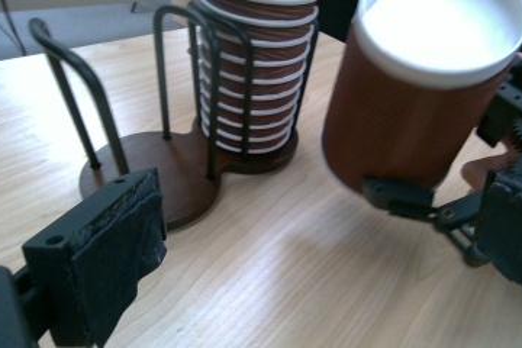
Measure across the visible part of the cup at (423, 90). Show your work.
Actual span ~ 7.2 cm
Opposite edges: (341, 68), (485, 108)
Span in pixels = sqrt((485 - 341)**2 + (108 - 68)**2) = 149 px
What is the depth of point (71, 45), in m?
1.67
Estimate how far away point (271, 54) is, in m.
0.22
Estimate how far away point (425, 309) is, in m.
0.22
